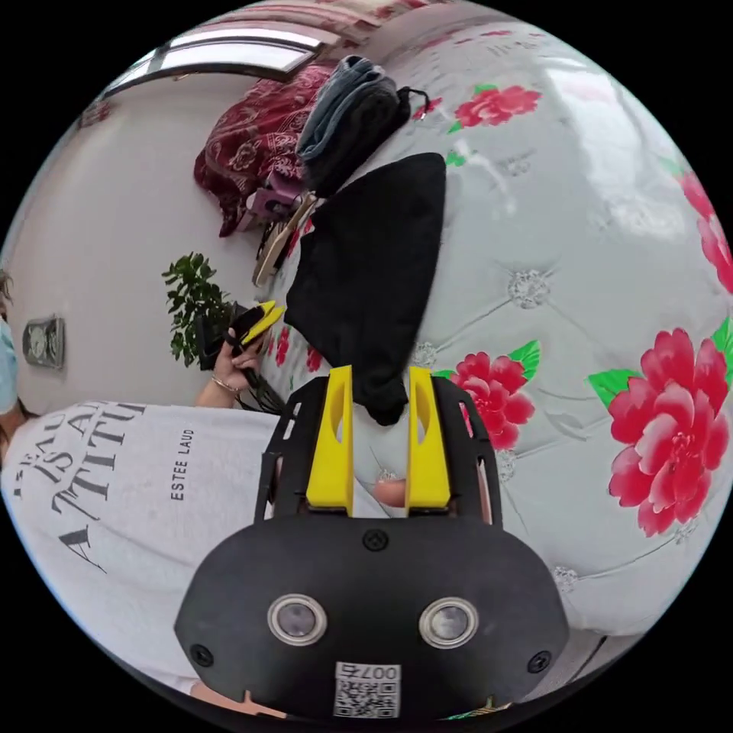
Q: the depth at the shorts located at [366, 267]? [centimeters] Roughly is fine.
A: That's 26 centimeters.
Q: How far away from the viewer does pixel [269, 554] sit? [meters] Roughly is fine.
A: It's roughly 0.04 meters from the lens.
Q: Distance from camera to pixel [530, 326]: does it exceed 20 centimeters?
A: no
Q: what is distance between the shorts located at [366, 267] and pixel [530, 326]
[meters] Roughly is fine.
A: I get 0.21 meters.
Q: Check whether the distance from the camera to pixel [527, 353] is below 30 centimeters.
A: yes
